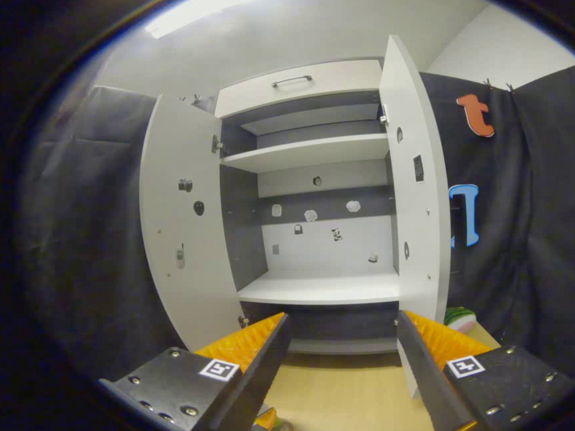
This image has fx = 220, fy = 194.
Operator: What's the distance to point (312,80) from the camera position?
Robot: 50.4 centimeters
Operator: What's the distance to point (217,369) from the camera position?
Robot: 6.8 centimeters
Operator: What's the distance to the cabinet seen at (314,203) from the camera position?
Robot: 81.6 centimeters
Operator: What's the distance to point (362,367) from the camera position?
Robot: 52.6 centimeters
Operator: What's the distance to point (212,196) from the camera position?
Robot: 57.1 centimeters
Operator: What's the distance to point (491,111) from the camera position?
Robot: 56.9 centimeters
